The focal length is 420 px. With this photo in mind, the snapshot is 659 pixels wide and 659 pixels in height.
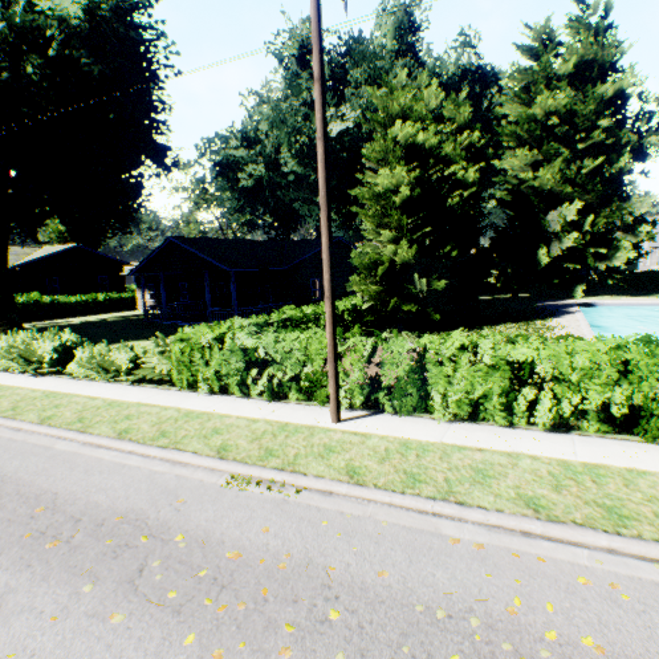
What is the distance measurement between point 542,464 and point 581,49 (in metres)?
39.2

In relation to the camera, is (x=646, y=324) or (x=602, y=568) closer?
(x=602, y=568)

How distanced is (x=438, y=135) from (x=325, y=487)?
22.3 m

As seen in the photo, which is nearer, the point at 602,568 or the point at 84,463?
the point at 602,568

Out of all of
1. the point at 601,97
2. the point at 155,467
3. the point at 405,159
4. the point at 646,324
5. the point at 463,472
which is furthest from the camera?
the point at 601,97

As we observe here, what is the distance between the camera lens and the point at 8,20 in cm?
1689

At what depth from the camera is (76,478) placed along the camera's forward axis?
7.66 m

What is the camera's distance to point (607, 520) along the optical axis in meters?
5.14

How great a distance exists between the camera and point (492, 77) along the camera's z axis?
183ft

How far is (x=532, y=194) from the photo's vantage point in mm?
34860

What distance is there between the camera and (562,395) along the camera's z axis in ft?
27.7

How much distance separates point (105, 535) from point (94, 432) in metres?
4.12

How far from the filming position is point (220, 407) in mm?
10656

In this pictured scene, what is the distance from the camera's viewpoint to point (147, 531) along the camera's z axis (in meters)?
5.92

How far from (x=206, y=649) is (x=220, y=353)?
7.88m

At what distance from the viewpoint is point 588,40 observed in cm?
3135

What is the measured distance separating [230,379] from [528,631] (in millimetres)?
8801

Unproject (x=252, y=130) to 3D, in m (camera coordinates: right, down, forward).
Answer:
(-7.14, -18.82, 39.97)

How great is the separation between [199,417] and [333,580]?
6.16 metres

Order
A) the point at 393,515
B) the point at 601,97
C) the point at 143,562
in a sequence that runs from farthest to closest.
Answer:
the point at 601,97 → the point at 393,515 → the point at 143,562

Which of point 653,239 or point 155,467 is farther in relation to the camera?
point 653,239

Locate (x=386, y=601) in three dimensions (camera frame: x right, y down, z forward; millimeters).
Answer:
(592, 2744, 4364)

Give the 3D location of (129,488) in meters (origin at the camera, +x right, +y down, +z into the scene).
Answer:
(-3.18, 2.54, 7.14)
